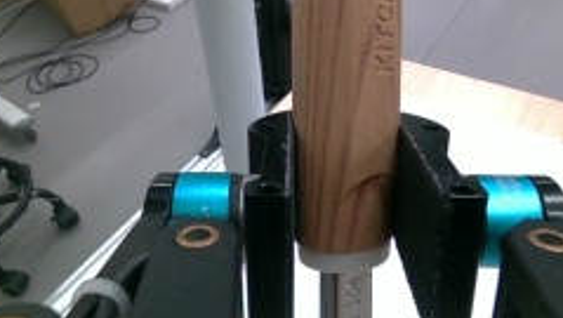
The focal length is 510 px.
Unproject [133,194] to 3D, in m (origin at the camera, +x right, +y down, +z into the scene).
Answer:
(-0.413, 0.097, 1.448)

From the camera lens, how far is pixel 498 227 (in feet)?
0.251

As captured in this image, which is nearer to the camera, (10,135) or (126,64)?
(10,135)

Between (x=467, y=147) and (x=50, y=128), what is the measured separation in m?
1.469

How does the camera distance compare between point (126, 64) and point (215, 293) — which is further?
point (126, 64)

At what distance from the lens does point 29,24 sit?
221.2cm

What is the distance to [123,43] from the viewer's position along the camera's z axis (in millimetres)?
2050

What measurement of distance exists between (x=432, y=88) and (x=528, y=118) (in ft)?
0.419

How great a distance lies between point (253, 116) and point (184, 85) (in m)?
1.674

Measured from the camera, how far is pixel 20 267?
128.8 cm

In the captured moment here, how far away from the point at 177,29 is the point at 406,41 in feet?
3.065

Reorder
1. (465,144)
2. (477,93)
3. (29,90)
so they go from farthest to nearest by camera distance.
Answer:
(29,90) > (477,93) > (465,144)

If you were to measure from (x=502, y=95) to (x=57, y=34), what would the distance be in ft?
6.431

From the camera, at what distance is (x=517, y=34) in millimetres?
1944

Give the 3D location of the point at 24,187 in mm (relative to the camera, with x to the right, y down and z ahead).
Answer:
(-641, 69, 1298)

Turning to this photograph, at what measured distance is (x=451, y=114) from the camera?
62.3 centimetres

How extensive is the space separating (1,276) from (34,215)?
0.787 ft

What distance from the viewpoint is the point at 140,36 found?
2.086m

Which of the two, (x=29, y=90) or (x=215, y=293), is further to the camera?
(x=29, y=90)

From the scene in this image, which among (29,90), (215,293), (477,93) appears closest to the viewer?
(215,293)

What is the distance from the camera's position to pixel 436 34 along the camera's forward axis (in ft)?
6.509

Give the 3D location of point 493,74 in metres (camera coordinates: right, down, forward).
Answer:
(0.749, -0.300, 1.769)

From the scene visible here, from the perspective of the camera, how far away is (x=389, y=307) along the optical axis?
1.448 ft
